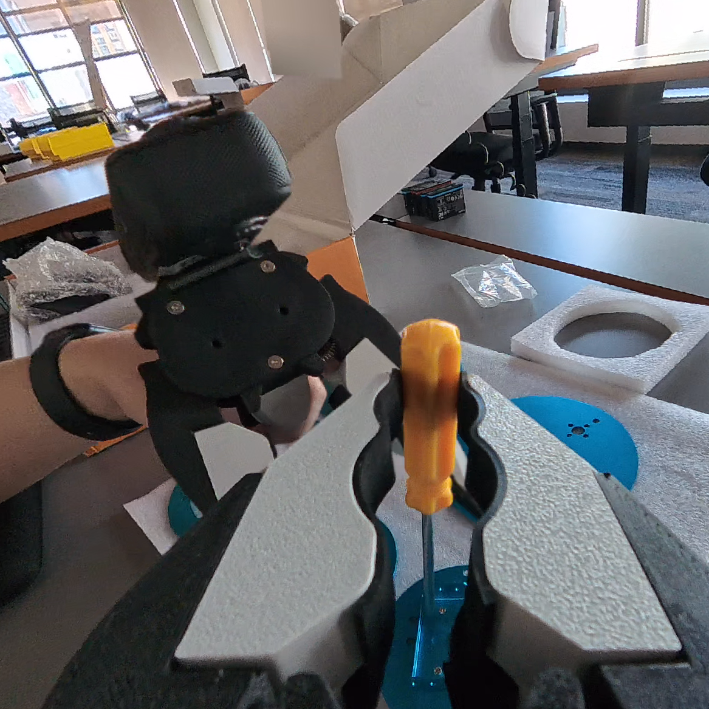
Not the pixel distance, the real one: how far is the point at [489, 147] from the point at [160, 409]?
217.2 centimetres
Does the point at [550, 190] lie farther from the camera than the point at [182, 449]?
yep
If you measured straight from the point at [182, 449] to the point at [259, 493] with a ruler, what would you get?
11.6 centimetres
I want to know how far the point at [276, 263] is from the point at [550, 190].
327.9 centimetres
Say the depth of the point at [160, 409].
20.1 centimetres
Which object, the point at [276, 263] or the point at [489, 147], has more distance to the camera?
the point at [489, 147]
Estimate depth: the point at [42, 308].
52.7 centimetres
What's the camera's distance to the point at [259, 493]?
9.1 centimetres
